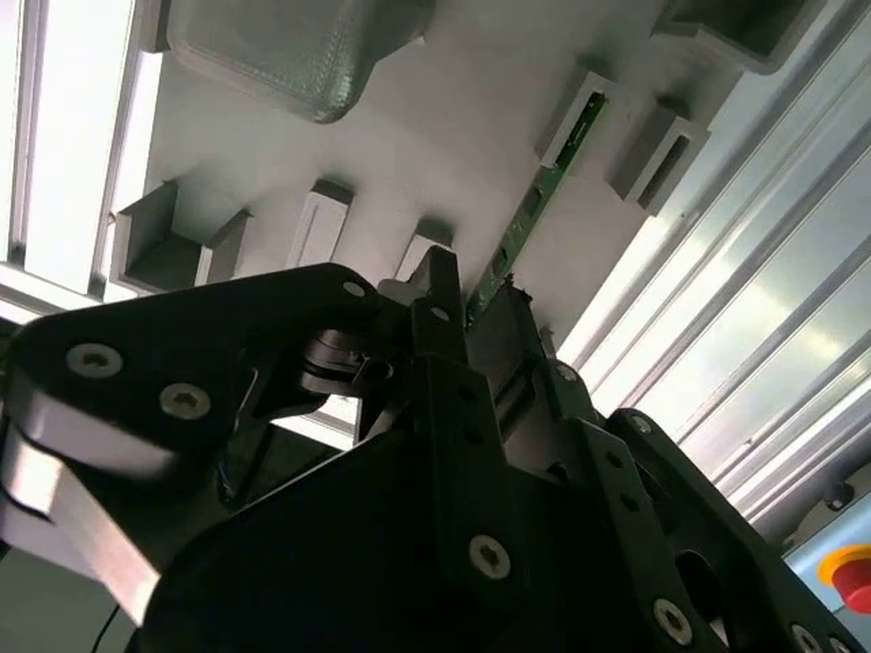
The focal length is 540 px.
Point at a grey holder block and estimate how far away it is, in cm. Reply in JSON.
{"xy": [670, 143], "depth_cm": 19.4}
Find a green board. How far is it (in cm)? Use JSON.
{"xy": [549, 177], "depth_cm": 21.4}
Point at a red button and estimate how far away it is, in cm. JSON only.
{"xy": [845, 574], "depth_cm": 28.4}
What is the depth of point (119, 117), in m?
0.229
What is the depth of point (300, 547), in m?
0.062
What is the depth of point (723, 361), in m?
0.278
